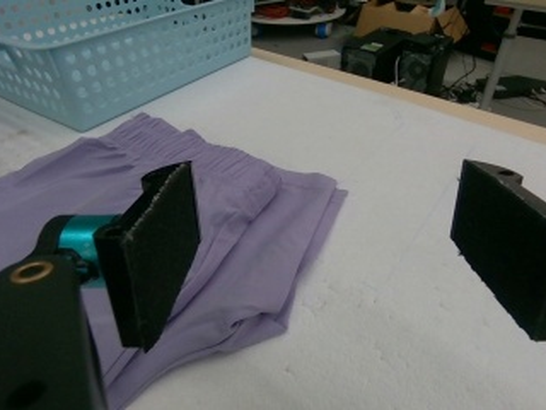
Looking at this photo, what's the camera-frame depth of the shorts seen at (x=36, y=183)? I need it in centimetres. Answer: 28.7 cm
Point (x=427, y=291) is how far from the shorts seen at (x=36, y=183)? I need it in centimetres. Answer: 28.5 cm
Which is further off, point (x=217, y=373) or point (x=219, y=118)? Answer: point (x=219, y=118)
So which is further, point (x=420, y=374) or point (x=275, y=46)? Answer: point (x=275, y=46)
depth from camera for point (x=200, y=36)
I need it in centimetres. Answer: 42.4 cm
